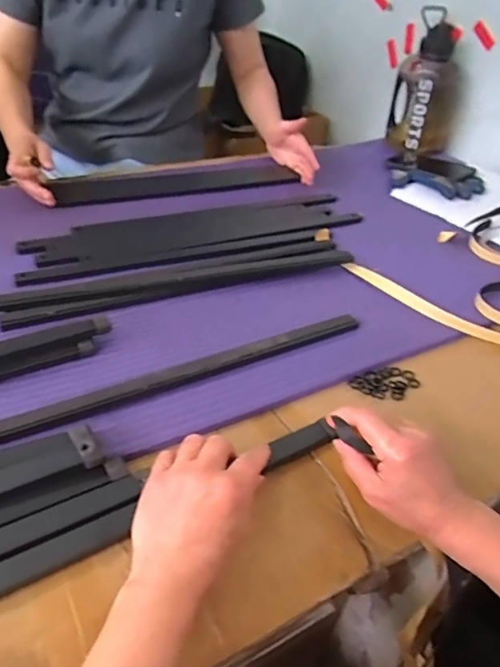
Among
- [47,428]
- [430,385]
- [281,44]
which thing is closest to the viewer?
[47,428]

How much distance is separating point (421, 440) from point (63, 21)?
3.127 ft

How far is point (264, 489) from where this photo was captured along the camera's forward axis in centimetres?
40.8

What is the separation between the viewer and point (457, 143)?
1626mm

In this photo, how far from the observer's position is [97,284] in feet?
1.960

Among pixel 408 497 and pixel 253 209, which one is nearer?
pixel 408 497

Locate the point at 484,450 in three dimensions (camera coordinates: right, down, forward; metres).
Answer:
(0.216, 0.108, 0.467)

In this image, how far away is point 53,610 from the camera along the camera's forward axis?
322 millimetres

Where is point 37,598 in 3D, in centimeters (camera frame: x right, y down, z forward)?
(-13.6, 17.0, 32.5)

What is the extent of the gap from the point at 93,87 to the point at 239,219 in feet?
1.456

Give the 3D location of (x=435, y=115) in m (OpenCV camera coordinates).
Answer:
(0.410, -0.482, 1.118)

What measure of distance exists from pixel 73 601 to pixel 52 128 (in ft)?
3.284

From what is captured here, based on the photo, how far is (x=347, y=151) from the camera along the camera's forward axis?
99.7 cm

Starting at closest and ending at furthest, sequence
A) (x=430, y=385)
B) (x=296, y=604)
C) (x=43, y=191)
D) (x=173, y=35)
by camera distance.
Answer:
(x=296, y=604) → (x=430, y=385) → (x=43, y=191) → (x=173, y=35)

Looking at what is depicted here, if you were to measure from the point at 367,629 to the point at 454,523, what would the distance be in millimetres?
295

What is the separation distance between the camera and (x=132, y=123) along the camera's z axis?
1005 millimetres

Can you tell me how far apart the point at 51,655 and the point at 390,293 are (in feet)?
1.672

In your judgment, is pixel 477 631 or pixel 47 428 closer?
pixel 47 428

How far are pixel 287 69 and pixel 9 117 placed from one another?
93.9 centimetres

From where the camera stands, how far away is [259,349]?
52.5cm

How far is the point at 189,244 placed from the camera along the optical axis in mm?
743

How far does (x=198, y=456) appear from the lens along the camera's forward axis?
36.3cm
